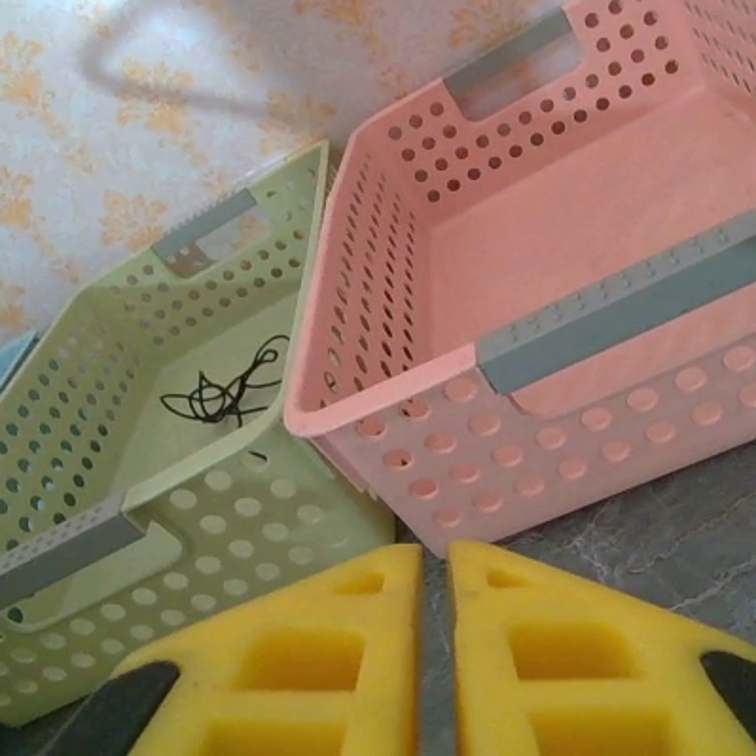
<question>Determine the axial distance between the fingertips and the pink basket at (732, 226).
Options: 49 mm | 102 mm | 214 mm | 448 mm</question>
<answer>102 mm</answer>
<question>Determine the axial distance between the fingertips and the green basket at (95, 520).
Options: 58 mm | 113 mm | 30 mm | 15 mm</question>
<answer>113 mm</answer>
<question>Estimate the sideways and vertical offset of the pink basket at (732, 226) from the gripper's line of sight.
Options: 74 mm left, 8 mm up | 74 mm right, 8 mm up</question>
<answer>74 mm right, 8 mm up</answer>
<question>Quick one: lateral offset from the jaws to the green basket at (95, 520)?
Options: 108 mm right | 108 mm left</question>
<answer>108 mm left</answer>
